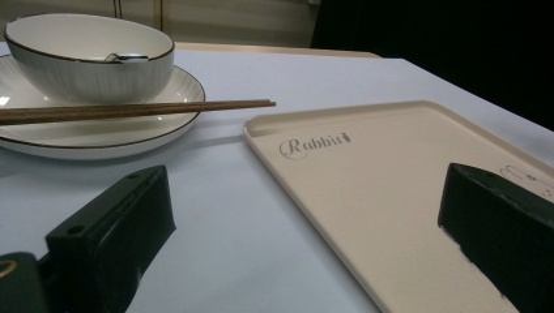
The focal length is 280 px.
depth of the spot at (248, 77) (centimetres) = 41.1
depth difference (the spot at (390, 41) farther than the spot at (357, 209)) (centimetres) = 82.0
camera range to the spot at (318, 230) (centimetres) = 20.9
the spot at (318, 94) depth value (centimetres) = 42.1
estimated depth of the spot at (401, 16) (centimetres) = 100.9
distance camera to the spot at (4, 191) (centimetres) = 18.3
3D dist the spot at (248, 77) to the spot at (318, 230) (centimetres) = 27.3
